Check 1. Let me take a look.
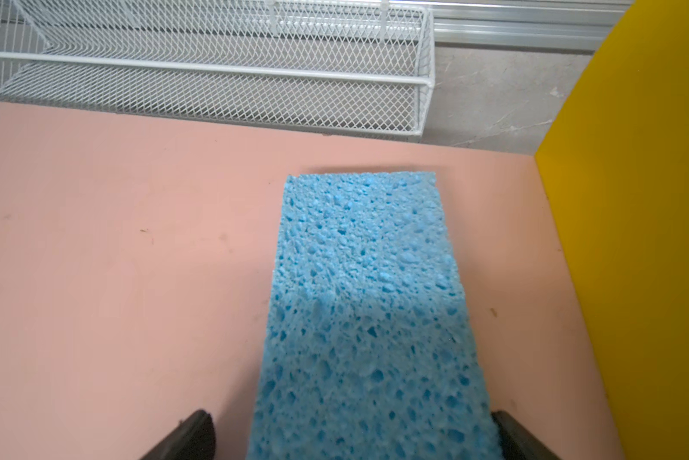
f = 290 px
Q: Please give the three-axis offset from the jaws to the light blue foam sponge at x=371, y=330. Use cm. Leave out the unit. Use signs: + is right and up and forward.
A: (0.8, 2.4, 1.4)
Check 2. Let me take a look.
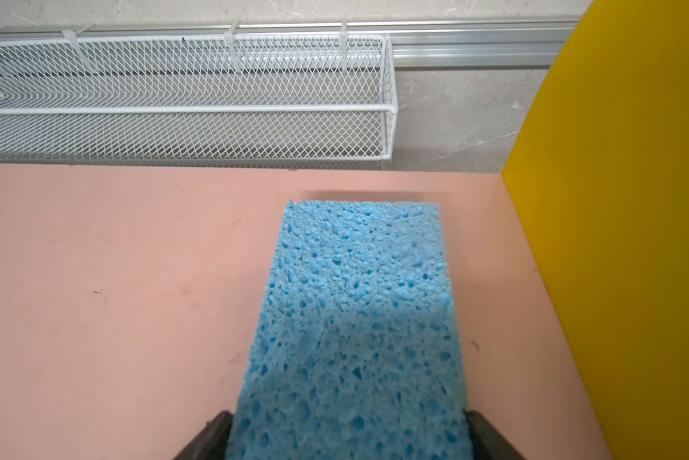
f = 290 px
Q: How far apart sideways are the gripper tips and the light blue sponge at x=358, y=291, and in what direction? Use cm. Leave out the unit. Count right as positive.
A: 0.4
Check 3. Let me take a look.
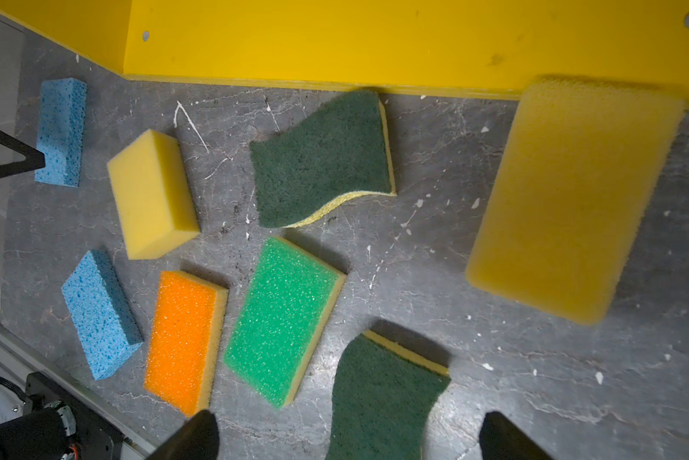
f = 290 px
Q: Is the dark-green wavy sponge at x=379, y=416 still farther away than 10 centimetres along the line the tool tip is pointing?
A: no
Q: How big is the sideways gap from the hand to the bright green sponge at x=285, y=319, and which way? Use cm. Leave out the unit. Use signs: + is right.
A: -4.9
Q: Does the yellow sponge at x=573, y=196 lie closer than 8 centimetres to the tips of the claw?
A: no
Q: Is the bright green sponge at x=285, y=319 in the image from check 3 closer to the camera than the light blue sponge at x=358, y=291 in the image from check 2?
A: no
